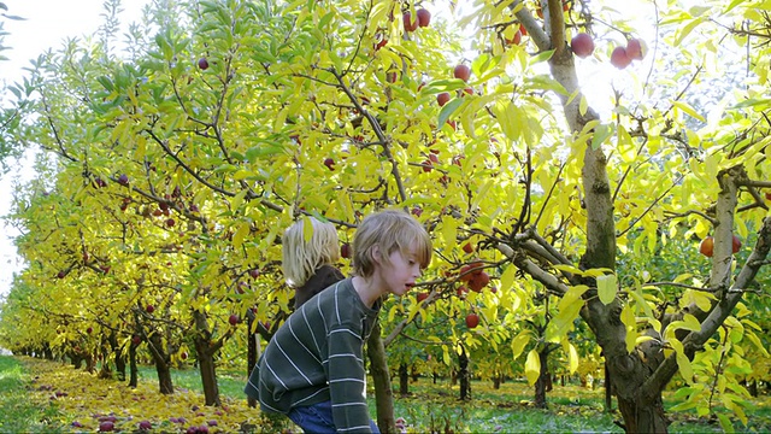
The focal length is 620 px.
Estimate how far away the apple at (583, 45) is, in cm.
226.0
